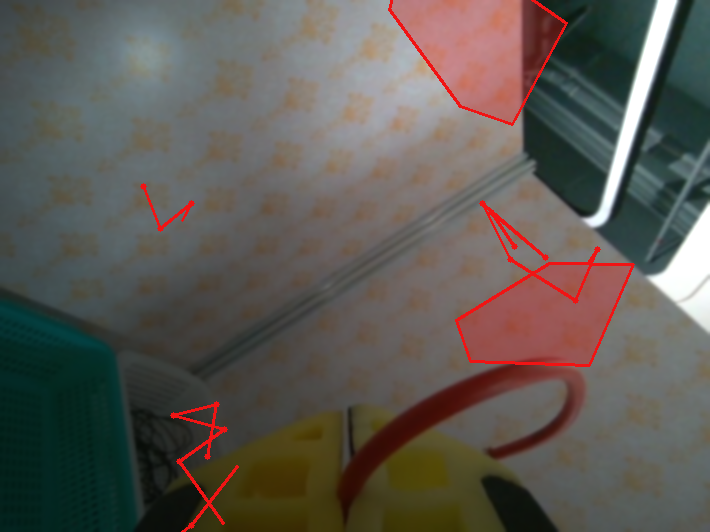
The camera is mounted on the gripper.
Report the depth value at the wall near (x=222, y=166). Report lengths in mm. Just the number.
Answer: 608
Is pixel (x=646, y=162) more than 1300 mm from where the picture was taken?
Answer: yes
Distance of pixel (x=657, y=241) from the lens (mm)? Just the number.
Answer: 2805
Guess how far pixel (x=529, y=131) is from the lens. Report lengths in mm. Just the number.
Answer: 3577
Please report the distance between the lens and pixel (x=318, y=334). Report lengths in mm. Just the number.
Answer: 912
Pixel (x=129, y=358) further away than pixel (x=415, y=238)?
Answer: no
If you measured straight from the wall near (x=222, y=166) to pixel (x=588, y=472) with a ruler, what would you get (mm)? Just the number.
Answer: 708
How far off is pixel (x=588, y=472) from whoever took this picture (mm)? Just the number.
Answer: 658
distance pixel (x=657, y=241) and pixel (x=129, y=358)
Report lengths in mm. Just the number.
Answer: 3159
